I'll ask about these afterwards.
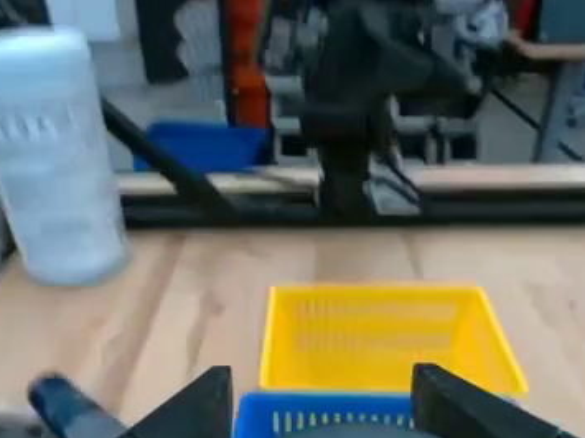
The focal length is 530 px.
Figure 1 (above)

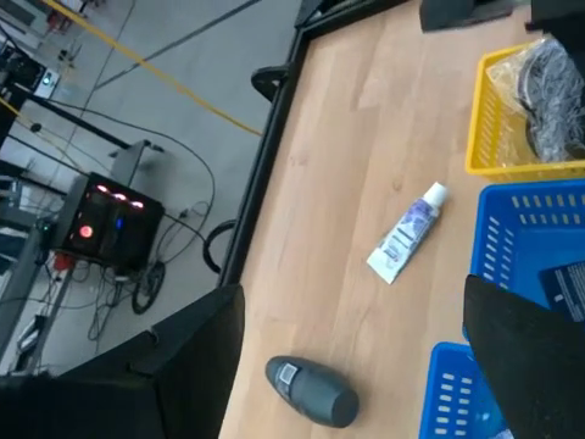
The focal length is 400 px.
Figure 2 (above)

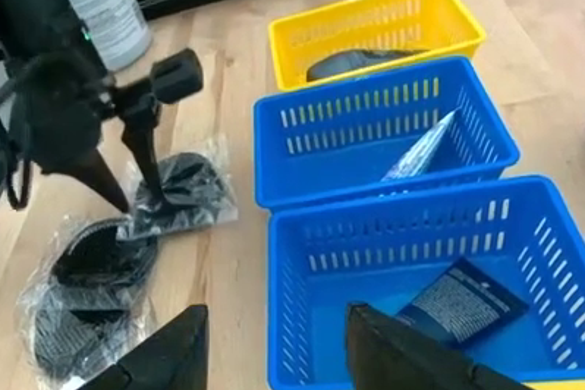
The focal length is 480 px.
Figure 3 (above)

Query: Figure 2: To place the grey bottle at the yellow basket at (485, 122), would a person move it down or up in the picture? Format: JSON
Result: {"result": "up"}
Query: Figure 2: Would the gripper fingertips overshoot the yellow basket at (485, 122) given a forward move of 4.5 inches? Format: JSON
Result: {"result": false}
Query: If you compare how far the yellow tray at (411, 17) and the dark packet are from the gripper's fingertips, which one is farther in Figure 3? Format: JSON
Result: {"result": "yellow tray"}
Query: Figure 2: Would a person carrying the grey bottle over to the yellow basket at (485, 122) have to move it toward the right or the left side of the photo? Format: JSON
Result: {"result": "right"}
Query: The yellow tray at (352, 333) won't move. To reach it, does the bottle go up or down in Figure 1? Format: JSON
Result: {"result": "down"}
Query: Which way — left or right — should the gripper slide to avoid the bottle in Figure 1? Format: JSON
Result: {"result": "right"}
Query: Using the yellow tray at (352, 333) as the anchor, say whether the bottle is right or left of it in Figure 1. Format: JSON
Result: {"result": "left"}
